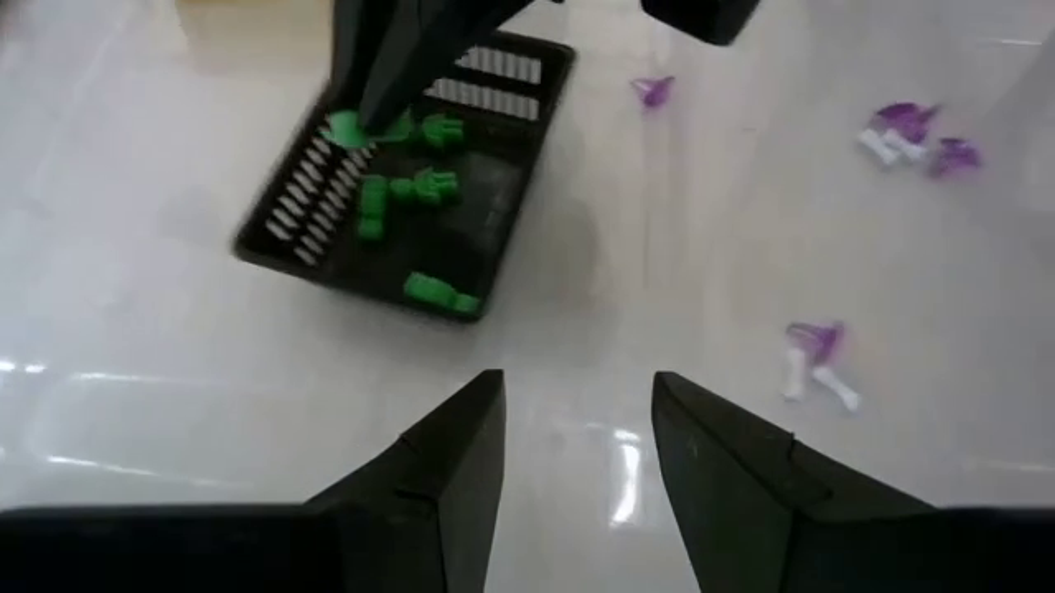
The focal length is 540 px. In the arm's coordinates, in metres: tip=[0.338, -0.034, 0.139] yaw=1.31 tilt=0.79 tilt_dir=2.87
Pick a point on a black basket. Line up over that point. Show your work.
Black basket: pixel (500, 88)
Going straight down, the gripper lands at: (553, 480)
Offset right in the picture: about -0.027 m
Offset up in the picture: about 0.201 m
Picture right, in the arm's axes = (cos(yaw), sin(yaw)) = (cos(1.31), sin(1.31)) = (0.258, 0.966)
Picture up, in the arm's axes = (-sin(yaw), cos(yaw)) = (-0.966, 0.258)
Move = offset right * picture right + offset up * picture up = -0.027 * (0.258, 0.966) + 0.201 * (-0.966, 0.258) = (-0.201, 0.026) m
New position = tip + move = (0.338, -0.034) + (-0.201, 0.026) = (0.137, -0.008) m
Length of the move = sqrt((-0.201)^2 + 0.026^2) = 0.203 m
Already lined up (within 0.02 m)? 0.203 >= 0.02, so no
